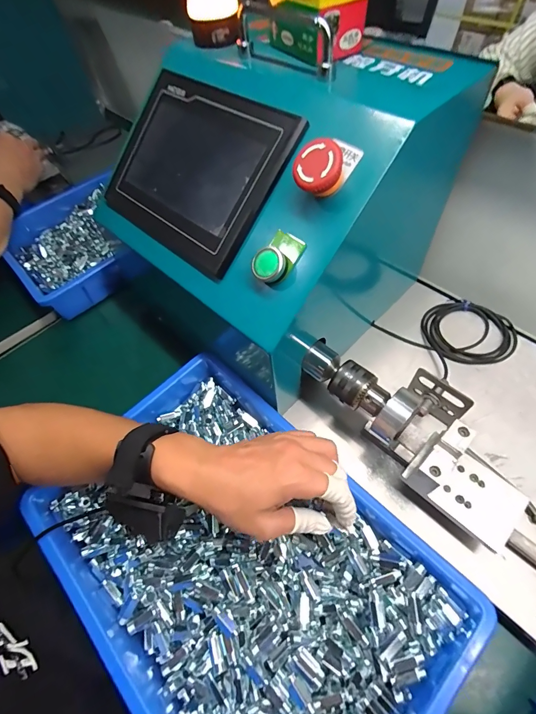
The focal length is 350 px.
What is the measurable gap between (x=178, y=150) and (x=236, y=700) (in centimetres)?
50.2

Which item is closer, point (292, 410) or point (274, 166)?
point (274, 166)

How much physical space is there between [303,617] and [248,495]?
139 mm

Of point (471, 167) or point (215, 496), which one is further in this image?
point (471, 167)

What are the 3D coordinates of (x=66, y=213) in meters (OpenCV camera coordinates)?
(-0.363, -0.259, 0.635)

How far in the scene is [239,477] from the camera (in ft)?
0.893

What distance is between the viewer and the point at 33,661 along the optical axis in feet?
0.770

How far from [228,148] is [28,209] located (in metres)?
0.470

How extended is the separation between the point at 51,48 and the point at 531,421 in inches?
46.16

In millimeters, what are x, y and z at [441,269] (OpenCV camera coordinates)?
(245, -124, 500)

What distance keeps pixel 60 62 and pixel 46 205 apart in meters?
0.513

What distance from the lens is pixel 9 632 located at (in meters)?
0.243

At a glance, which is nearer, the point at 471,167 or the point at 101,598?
the point at 101,598

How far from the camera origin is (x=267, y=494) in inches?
10.42

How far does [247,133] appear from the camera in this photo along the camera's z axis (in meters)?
0.315

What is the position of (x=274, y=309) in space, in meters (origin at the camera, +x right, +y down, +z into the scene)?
(0.005, -0.041, 0.305)

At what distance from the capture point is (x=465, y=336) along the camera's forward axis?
1.481 ft

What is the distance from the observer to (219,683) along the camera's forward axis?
0.292m

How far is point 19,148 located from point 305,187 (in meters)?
0.614

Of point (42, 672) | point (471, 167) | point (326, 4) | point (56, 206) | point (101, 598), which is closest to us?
point (42, 672)

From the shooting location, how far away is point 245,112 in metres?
0.320

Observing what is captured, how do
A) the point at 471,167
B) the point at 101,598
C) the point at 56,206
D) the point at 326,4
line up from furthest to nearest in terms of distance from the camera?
the point at 56,206 > the point at 471,167 > the point at 101,598 > the point at 326,4

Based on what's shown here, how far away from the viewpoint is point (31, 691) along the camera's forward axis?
0.218 meters
